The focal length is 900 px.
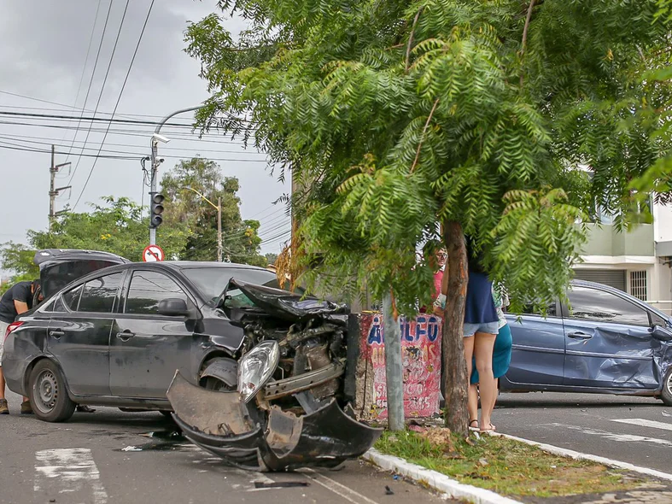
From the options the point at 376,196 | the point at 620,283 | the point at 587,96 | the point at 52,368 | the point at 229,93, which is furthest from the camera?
the point at 620,283

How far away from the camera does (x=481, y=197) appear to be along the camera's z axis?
5.89 meters

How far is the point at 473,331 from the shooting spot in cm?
785

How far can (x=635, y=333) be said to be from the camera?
11076mm

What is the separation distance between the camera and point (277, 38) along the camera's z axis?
8.31m

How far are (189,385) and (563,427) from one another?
426 centimetres

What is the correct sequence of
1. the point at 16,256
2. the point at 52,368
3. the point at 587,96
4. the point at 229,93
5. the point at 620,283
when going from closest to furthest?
the point at 587,96 → the point at 229,93 → the point at 52,368 → the point at 620,283 → the point at 16,256

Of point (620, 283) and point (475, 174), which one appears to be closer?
point (475, 174)

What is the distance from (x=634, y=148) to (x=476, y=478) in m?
2.65

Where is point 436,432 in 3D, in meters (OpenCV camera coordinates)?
(0.77, 1.38, 6.92)

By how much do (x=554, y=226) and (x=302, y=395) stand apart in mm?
2636

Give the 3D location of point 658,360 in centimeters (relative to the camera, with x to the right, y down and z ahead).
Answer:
(400, 134, 1111)

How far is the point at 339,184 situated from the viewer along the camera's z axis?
6.69m

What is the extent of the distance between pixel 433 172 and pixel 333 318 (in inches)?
81.6

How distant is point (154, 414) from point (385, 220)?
6.14 meters

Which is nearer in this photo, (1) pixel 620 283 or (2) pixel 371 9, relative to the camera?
(2) pixel 371 9

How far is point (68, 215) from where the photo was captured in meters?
41.9

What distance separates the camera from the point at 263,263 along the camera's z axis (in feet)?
202

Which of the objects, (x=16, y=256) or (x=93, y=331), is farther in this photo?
(x=16, y=256)

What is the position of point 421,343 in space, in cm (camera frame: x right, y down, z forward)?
(77, 83, 814)

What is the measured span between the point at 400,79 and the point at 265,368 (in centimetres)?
241

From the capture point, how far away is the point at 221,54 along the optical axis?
9810mm

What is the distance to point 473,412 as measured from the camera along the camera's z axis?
26.3 feet
